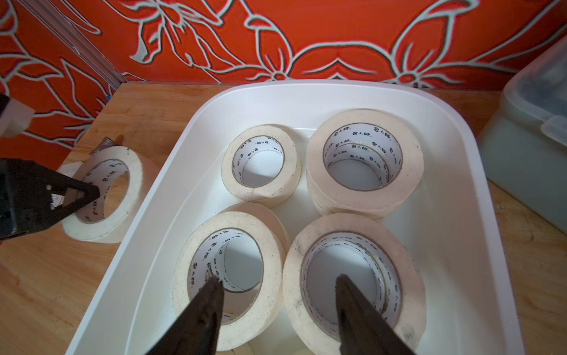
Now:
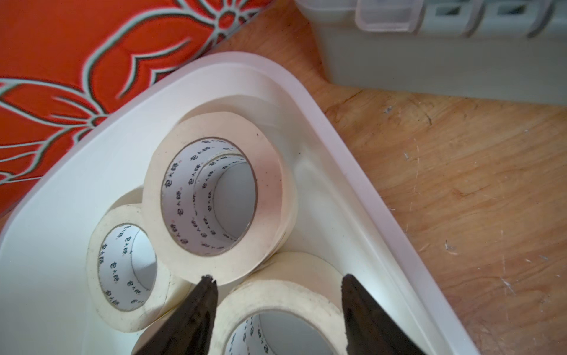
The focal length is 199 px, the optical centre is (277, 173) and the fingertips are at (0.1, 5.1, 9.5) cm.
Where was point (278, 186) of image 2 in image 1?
[415, 180]
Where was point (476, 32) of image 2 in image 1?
out of view
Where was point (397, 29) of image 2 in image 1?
out of view
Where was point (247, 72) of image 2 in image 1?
[436, 112]
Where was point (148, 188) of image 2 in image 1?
[322, 127]
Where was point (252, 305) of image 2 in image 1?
[356, 228]
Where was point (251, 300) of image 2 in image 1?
[357, 225]
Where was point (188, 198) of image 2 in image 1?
[329, 152]
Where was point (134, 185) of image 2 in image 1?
[287, 123]
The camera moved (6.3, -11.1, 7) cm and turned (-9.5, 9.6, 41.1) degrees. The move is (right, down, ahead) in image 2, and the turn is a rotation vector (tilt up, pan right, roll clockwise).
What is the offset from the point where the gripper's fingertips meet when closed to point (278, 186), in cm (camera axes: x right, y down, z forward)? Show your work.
Match in image 1: (415, 180)
Lens distortion: small
Without the rotation = (415, 180) rotated by (9.5, -9.6, -41.1) degrees = (339, 73)
Parallax in y = 73 - 186 = -113 px
Pixels from centre = 73 - 173 = -100 px
Depth = (focal length * move down - pixels from centre * move ahead) / parallax = (199 * (-11.1) - (-100) * 7) / (-113) = (-2208.9 - (-700)) / (-113) = -1508.9 / (-113) = 13.4 cm
Right of the camera = (x - centre x) * depth / focal length = (278 - 277) * 13.4 / 199 = 0.1 cm
Down from the camera = (y - centre y) * depth / focal length = (186 - 173) * 13.4 / 199 = 0.9 cm
Offset = (right, down, depth) - fingertips = (0.1, 0.9, 13.4) - (0.1, 5.1, 9.5) = (0.0, -4.2, 3.9) cm
Between the fingers? no
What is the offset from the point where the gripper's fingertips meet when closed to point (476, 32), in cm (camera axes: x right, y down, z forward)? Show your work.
Match in image 1: out of view, so can't triangulate
Depth by eye ~ 8.0 cm
Right of the camera ~ 8.0 cm
Down from the camera ~ -5.3 cm
Offset = (right, down, depth) - fingertips = (8.0, -5.3, 8.0) - (0.1, 5.1, 9.5) = (7.9, -10.4, -1.5) cm
Between the fingers? no
